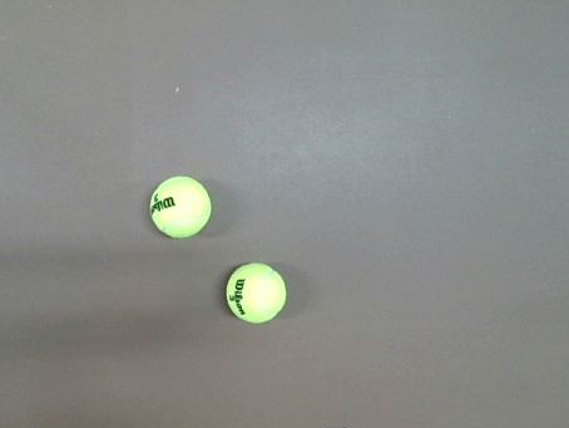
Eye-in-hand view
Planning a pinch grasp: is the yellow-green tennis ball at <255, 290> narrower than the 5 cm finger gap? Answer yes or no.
no
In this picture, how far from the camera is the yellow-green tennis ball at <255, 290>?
53.2 cm
